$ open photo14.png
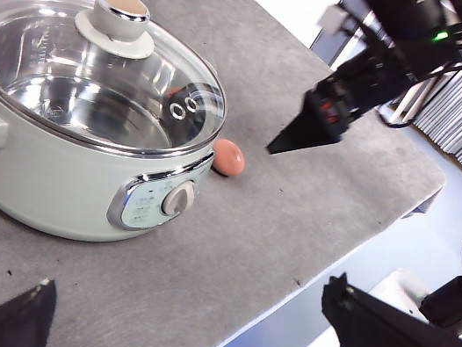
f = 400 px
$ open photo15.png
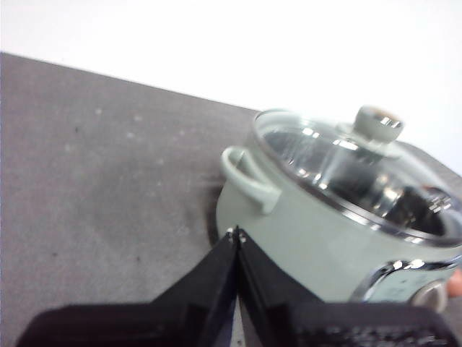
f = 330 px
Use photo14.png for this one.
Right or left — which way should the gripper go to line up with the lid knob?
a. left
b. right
a. left
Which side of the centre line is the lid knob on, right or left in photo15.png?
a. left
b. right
b. right
